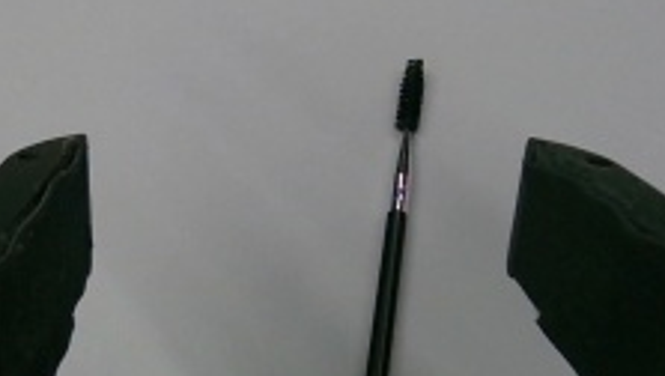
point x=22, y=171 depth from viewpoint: 8cm
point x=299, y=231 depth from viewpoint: 20cm
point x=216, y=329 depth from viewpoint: 18cm
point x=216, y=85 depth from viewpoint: 22cm
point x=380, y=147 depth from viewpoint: 21cm
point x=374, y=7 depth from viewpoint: 24cm
